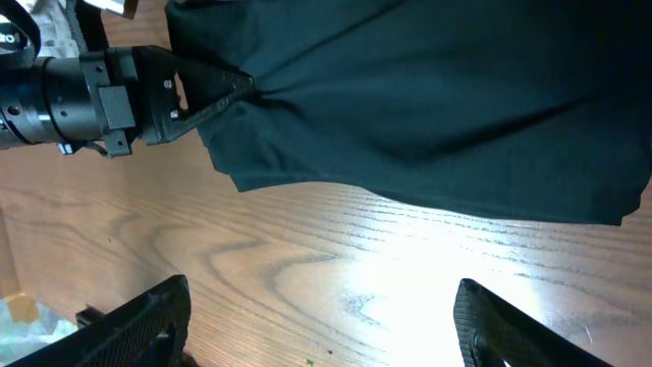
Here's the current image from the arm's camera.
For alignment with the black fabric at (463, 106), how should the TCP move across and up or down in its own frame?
88 mm to the right; 28 mm up
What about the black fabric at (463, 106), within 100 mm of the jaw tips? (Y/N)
N
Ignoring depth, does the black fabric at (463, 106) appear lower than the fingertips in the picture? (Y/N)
N
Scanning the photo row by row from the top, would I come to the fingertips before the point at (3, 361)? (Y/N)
Y
